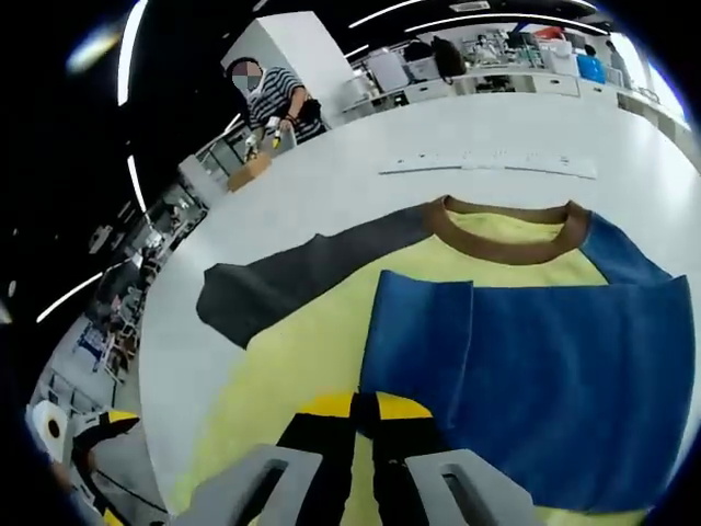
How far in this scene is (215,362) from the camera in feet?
0.699

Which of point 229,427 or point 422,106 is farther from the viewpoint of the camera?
point 422,106

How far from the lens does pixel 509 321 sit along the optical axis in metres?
0.109

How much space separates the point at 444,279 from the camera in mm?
147

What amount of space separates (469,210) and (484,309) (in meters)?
0.098

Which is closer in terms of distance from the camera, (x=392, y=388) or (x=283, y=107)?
(x=392, y=388)

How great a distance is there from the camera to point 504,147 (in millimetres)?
228

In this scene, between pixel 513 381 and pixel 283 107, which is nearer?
pixel 513 381

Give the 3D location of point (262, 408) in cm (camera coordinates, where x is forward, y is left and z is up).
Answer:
(14.6, 7.4, -9.4)

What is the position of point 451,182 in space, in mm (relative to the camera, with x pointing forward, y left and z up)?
(225, -101, 112)

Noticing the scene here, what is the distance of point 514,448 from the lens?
6.8cm

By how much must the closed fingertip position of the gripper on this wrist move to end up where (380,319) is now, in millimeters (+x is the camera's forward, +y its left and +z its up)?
(10, -1, 34)

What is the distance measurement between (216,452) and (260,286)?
18.6cm

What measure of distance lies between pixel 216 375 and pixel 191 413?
0.212ft

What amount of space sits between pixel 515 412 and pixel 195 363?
0.326 meters

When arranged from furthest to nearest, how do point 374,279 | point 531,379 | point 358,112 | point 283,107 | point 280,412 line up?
point 358,112 → point 283,107 → point 374,279 → point 280,412 → point 531,379

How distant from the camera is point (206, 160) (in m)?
4.150

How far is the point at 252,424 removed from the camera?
0.140 m

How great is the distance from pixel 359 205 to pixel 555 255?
0.222m

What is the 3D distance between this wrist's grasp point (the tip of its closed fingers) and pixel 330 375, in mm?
33

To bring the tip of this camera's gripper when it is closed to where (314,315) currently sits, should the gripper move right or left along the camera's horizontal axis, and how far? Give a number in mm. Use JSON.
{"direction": "left", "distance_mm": 47}

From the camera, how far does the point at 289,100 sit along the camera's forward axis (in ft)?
3.247

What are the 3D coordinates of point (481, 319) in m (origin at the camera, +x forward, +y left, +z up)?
(0.118, -0.069, -0.020)

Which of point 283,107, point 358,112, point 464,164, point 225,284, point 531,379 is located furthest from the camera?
point 358,112

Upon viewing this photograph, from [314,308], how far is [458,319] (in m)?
0.112

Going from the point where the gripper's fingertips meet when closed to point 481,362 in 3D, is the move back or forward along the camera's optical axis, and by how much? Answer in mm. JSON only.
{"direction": "back", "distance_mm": 24}

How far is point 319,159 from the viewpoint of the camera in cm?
56.9
